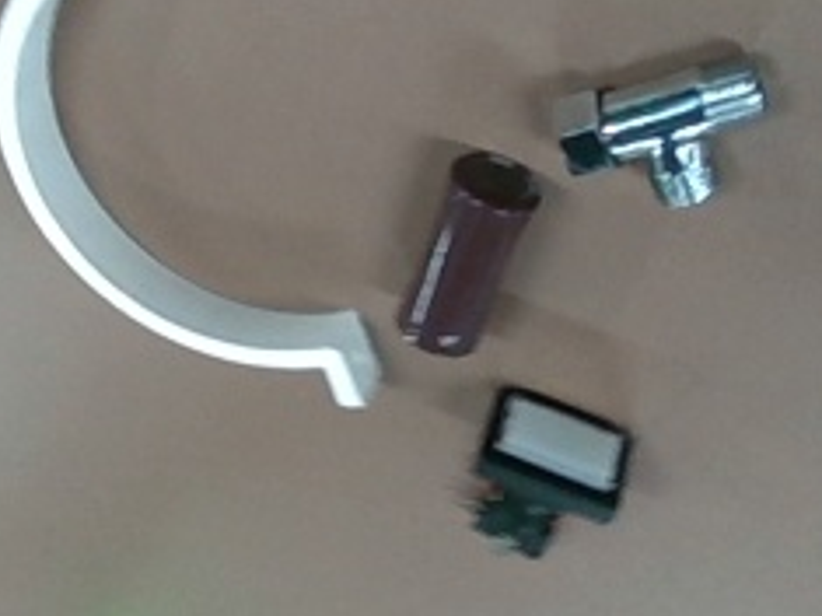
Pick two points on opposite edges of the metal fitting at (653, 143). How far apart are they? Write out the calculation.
Physical span ≈ 5.6 cm
Endpoints: (568, 165), (761, 117)
Apparent span = √((761 − 568)² + (165 − 117)²) = 199 px
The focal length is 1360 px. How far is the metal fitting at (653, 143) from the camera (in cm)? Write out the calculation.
Depth = focal length × physical span / apparent span = 1360 × 5.6 / 199 = 38.3 cm
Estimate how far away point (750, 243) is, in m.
0.418
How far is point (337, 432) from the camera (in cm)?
49.9
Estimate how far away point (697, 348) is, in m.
0.442
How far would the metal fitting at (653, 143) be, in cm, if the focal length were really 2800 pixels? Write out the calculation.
Depth = focal length × physical span / apparent span = 2800 × 5.6 / 199 = 78.8 cm
